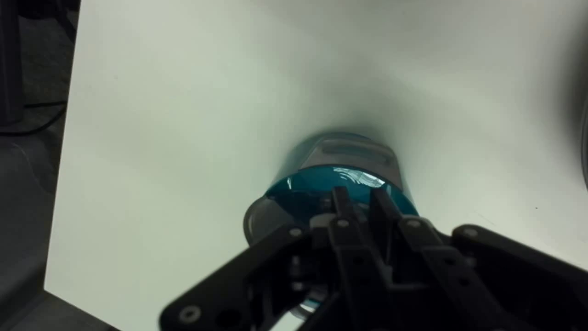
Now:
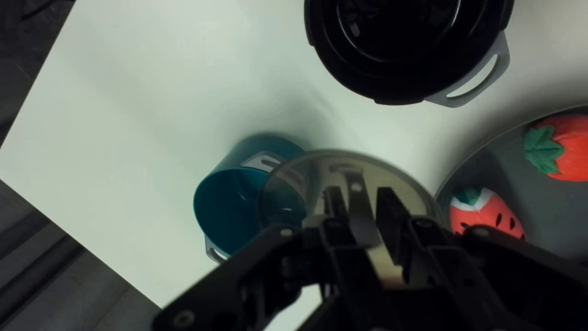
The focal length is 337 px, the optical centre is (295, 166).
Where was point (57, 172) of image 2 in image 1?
[109, 268]
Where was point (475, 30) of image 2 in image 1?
out of view
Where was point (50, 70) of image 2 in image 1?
[72, 155]
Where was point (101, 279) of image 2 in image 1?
out of view
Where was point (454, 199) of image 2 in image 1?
out of view
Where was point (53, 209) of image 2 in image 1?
[116, 312]
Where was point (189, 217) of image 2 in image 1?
hidden
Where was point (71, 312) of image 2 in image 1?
out of view
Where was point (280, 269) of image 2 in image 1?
on the gripper
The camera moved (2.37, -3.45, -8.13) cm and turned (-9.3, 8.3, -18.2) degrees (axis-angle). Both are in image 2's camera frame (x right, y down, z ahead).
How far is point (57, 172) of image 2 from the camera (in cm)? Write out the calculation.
Match in image 1: (109, 268)
Lens distortion: small
Without the rotation = (109, 268) rotated by (9.3, -8.3, 18.2) degrees = (29, 143)
Parallax in y = 143 - 172 = -29 px
Pixels from centre = 143 - 166 = -23 px
Depth = (focal length * move down - pixels from centre * move ahead) / parallax = (337 * (-3.45) - (-23) * (-8.13)) / (-29) = (-1162.65 - 186.99) / (-29) = -1349.64 / (-29) = 46.5 cm
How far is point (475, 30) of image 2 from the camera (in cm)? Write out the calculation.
Match in image 1: out of view, so can't triangulate
Estimated depth: about 24.9 cm
